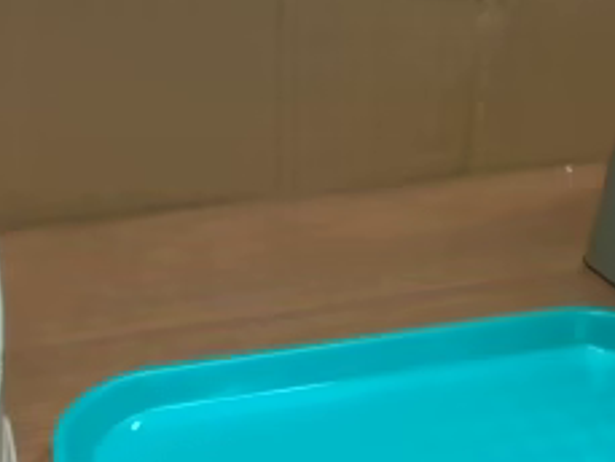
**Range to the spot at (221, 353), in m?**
0.45 metres

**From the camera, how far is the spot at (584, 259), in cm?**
55 centimetres

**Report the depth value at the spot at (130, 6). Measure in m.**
0.56 metres

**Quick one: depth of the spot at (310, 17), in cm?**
59 centimetres

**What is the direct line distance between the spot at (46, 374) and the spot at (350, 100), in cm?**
30 centimetres

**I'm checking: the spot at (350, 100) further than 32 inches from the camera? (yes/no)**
No

